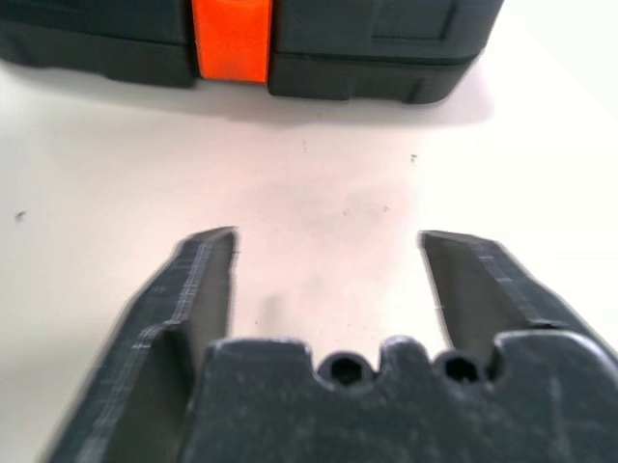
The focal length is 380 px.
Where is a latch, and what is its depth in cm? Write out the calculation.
Pixel: (230, 38)
Edge pixels: (196, 42), (268, 42)
Size in the image = 268 − 196 = 72 px
Actual size ≈ 2.9 cm
Distance = focal length × actual size ÷ size in the image = 380 × 2.9 ÷ 72 = 15.3 cm
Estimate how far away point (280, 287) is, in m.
0.139
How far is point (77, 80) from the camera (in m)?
0.177
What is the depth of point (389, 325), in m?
0.138
